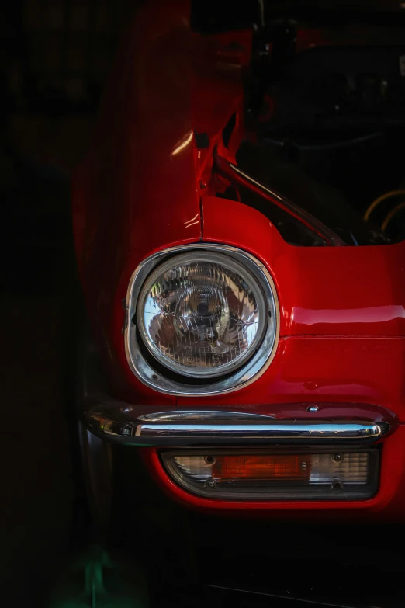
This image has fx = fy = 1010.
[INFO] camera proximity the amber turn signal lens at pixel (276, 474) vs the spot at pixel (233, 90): the amber turn signal lens at pixel (276, 474)
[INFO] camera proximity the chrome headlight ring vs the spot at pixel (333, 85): the chrome headlight ring
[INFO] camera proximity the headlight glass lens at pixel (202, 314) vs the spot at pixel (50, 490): the headlight glass lens at pixel (202, 314)
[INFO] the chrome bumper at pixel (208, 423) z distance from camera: 1.30 m
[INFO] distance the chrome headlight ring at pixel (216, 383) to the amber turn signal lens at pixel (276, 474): 0.16 m
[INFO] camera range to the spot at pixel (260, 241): 1.35 m
